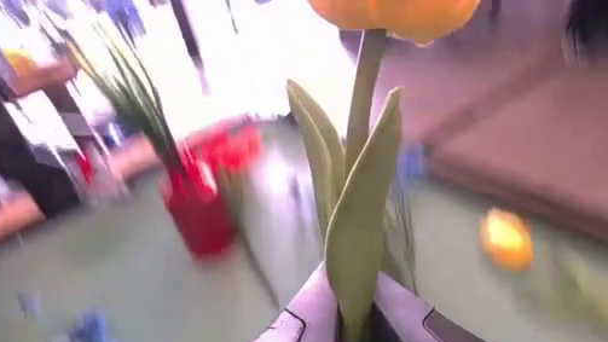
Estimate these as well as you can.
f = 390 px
From the image, the width of the red vase located at (x=195, y=204) is estimated at 5.6cm.
Measured from the camera, the red vase located at (x=195, y=204) is 40.9cm away.
